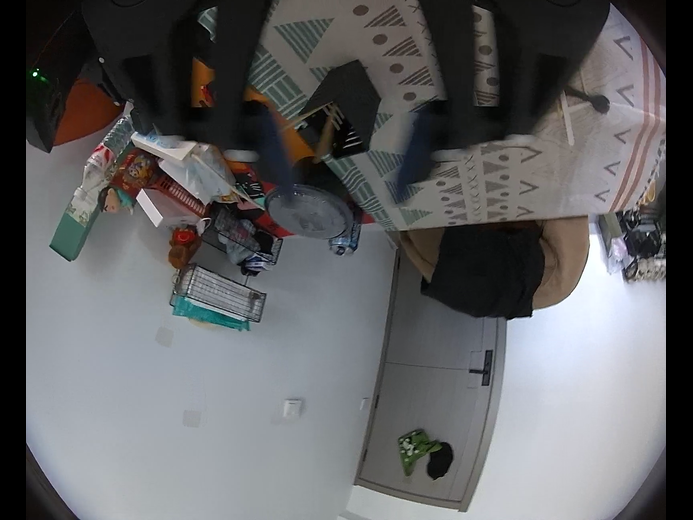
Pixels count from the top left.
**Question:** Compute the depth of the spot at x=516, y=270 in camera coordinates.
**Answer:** 0.47 metres.

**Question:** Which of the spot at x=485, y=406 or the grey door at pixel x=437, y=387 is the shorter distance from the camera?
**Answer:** The spot at x=485, y=406.

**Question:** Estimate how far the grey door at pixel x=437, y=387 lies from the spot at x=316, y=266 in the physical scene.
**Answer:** 1.12 metres.

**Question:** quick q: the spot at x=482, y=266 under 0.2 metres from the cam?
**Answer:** No.

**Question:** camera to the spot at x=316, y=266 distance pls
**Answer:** 1.19 metres.

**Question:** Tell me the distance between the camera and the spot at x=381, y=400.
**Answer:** 1.57 metres.

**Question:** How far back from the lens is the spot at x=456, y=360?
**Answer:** 1.41 metres.

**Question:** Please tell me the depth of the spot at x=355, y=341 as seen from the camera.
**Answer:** 1.43 metres.

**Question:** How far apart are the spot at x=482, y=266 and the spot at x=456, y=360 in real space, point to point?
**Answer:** 1.17 metres.

